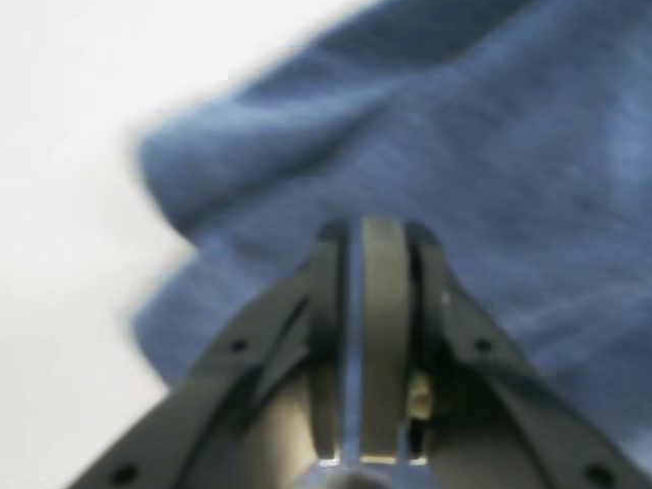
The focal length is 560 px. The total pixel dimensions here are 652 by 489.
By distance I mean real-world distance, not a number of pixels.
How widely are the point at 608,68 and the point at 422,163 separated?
1.84 inches

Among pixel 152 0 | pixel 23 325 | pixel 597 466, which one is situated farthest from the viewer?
pixel 23 325

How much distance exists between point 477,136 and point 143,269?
123 mm

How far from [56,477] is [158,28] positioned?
19.2cm

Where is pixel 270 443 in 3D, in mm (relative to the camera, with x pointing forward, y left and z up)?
(82, 8, -30)

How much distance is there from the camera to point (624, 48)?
124 millimetres

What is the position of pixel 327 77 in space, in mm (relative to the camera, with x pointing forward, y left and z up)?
(154, -1, 44)

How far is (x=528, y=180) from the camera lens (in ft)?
0.430

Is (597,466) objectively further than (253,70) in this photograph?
No

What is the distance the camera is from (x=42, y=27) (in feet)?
0.607

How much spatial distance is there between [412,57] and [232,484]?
0.360 ft

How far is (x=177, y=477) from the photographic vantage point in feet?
0.197

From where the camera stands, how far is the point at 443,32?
0.139m

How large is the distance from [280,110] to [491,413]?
110 mm

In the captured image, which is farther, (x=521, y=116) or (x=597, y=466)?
(x=521, y=116)

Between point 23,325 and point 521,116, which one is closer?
point 521,116

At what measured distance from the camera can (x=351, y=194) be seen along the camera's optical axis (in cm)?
14.7

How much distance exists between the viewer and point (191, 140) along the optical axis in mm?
168

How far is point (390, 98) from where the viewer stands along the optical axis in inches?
5.58

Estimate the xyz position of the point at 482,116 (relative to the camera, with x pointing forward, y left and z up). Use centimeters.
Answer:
(13.3, -3.7, 3.0)

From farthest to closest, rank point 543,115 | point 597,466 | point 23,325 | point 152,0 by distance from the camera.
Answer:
point 23,325, point 152,0, point 543,115, point 597,466

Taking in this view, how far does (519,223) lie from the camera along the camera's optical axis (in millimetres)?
133

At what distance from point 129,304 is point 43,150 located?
59 millimetres
